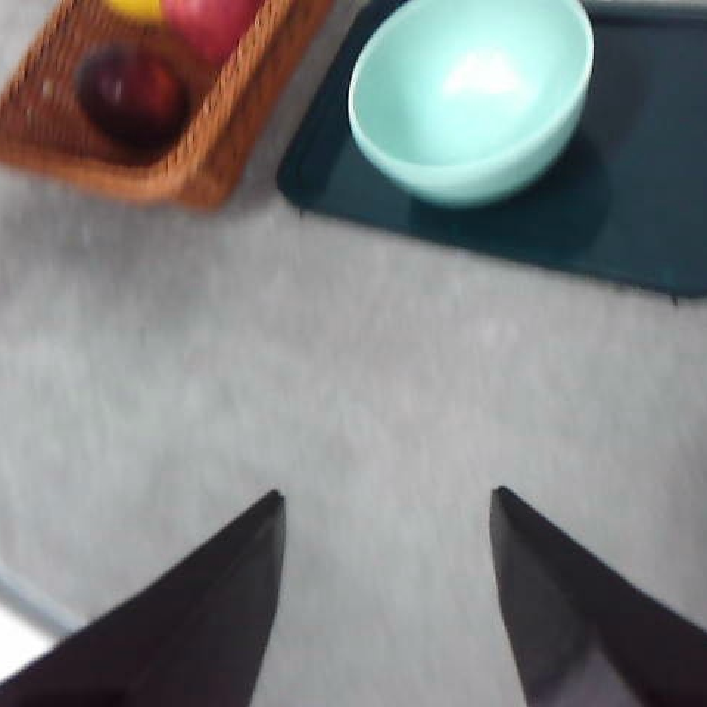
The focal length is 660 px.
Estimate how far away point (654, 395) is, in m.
0.294
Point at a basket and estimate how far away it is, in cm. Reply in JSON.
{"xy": [122, 155], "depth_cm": 47.3}
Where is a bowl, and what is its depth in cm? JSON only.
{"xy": [475, 92], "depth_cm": 37.9}
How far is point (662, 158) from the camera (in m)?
0.332
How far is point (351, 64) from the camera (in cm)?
43.4
